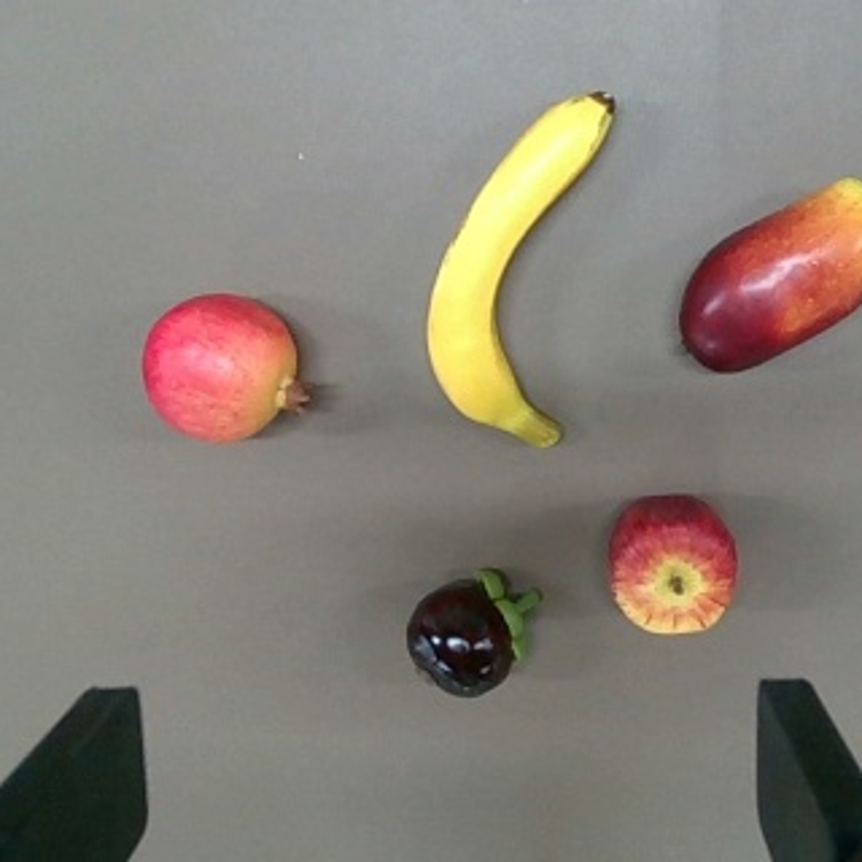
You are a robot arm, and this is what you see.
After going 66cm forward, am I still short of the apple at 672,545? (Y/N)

N

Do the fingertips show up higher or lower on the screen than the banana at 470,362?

lower

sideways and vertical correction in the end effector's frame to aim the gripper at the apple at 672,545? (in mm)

right 84mm, then down 85mm

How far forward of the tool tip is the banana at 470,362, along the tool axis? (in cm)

38.0cm

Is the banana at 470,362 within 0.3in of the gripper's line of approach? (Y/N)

N

